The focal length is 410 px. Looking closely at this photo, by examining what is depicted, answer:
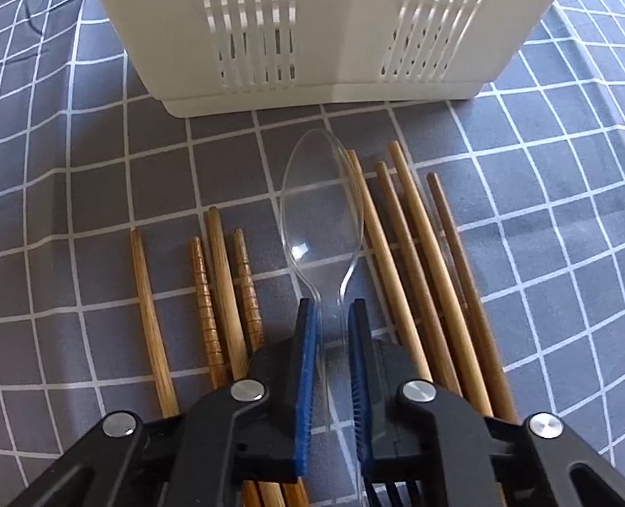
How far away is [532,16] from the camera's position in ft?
0.323

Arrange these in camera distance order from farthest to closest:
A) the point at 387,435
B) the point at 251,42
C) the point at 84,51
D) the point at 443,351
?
the point at 84,51 > the point at 443,351 > the point at 251,42 > the point at 387,435

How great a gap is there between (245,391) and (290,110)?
0.351ft

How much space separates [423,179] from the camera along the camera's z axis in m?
0.146

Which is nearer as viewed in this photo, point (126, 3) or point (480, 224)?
point (126, 3)

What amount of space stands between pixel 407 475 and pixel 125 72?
177 millimetres

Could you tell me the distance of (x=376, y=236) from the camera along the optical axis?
0.138 m

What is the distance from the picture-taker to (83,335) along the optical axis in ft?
0.426

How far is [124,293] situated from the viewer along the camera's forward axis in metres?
0.134

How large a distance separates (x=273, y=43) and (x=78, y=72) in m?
0.107

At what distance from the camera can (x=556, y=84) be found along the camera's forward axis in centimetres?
15.8

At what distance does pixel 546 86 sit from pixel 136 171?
0.184 meters

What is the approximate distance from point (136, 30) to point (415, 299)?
122 millimetres

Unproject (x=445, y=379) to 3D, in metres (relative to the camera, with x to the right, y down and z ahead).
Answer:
(0.043, 0.043, 0.127)

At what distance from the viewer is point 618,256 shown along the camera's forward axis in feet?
0.464

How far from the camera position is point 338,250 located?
0.456 ft

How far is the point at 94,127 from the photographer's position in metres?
0.146

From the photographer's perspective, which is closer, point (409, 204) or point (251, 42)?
point (251, 42)

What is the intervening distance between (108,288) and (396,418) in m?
0.107

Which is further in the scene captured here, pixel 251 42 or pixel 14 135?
pixel 14 135

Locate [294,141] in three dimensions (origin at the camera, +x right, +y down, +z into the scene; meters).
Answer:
(-0.007, -0.041, 0.147)

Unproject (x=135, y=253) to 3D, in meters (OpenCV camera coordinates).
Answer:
(-0.062, 0.001, 0.135)

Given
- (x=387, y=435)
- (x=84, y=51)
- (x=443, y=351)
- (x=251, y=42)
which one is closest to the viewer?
(x=387, y=435)
